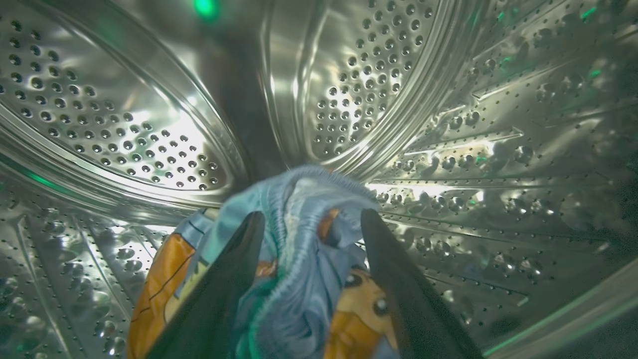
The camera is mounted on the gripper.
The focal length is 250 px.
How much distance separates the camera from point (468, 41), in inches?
Around 9.0 inches.

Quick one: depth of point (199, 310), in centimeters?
Maybe 4.9 centimeters.

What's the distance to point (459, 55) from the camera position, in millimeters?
Its depth is about 238 millimeters.

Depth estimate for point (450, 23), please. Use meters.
The depth is 0.226 meters.

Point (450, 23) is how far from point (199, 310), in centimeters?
Estimated: 28.7 centimeters.

